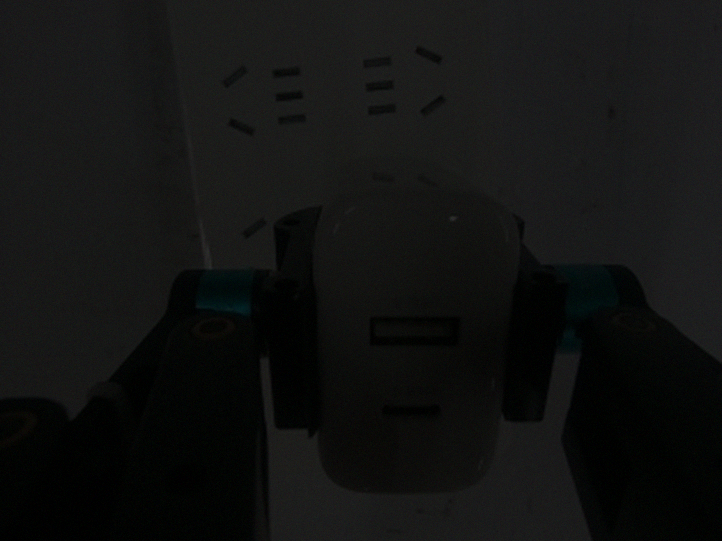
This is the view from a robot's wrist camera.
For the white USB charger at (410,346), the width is 0.034 m.
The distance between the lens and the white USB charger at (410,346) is 0.089 m.
